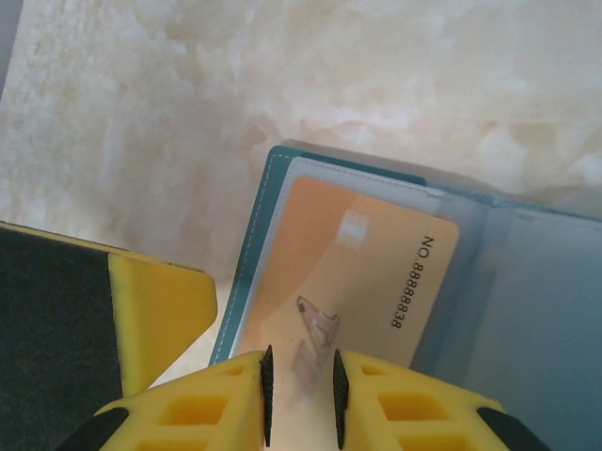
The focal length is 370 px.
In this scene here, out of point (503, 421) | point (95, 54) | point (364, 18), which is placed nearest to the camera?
point (503, 421)

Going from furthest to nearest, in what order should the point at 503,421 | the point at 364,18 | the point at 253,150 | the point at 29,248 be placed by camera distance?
the point at 253,150 > the point at 364,18 > the point at 29,248 > the point at 503,421

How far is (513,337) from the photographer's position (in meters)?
0.084

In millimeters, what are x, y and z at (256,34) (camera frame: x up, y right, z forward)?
(83, -19, 156)

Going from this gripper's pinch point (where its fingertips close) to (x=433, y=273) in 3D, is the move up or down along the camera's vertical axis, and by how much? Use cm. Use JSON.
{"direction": "up", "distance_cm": 2.4}

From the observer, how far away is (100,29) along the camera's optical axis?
248mm

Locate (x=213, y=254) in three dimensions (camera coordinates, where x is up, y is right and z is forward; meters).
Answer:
(-0.010, -0.037, 0.156)

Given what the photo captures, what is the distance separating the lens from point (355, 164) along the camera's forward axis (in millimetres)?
117

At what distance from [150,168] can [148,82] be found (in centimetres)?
5.2

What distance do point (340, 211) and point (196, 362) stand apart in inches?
3.71

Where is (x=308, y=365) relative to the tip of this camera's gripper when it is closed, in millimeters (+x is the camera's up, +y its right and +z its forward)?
(-4, 1, 13)

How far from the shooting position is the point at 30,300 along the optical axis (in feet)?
0.259

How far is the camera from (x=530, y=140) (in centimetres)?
9.2

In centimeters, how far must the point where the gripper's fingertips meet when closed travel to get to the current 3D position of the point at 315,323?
1.7

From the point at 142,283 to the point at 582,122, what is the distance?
11.3cm

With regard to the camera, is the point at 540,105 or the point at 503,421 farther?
the point at 540,105

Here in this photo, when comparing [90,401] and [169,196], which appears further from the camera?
[169,196]

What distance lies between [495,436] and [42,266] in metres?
0.092

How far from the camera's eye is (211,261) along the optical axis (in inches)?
6.14

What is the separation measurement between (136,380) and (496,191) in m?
0.101

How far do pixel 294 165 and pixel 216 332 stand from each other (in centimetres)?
7.5

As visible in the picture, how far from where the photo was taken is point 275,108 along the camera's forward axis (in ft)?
0.473

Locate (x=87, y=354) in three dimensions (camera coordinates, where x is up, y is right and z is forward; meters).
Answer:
(-0.028, -0.049, 0.083)

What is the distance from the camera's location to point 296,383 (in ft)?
0.351

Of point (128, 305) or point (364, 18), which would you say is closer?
point (128, 305)

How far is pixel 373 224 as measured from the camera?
0.331 ft

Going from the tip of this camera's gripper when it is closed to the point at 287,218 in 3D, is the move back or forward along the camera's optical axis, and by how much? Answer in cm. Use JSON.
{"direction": "forward", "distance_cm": 2.7}
